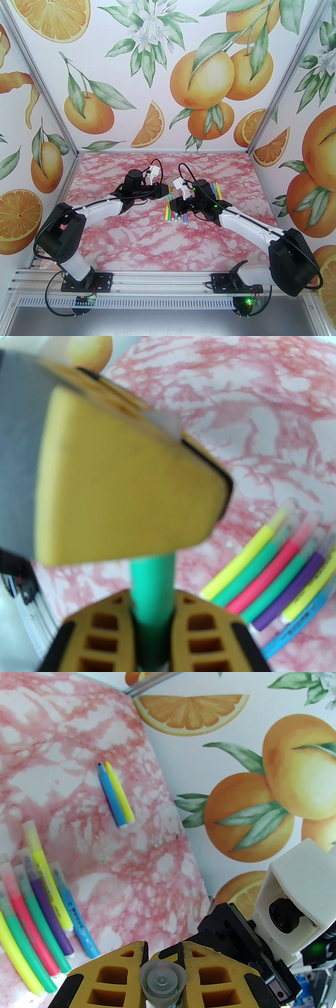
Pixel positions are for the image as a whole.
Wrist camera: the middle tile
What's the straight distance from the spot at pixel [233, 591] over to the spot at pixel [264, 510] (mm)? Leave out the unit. 89
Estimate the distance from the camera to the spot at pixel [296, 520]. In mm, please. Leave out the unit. 186
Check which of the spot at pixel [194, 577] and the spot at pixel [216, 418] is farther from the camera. spot at pixel [216, 418]
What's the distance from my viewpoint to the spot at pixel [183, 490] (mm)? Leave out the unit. 42
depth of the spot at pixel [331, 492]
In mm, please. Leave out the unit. 181
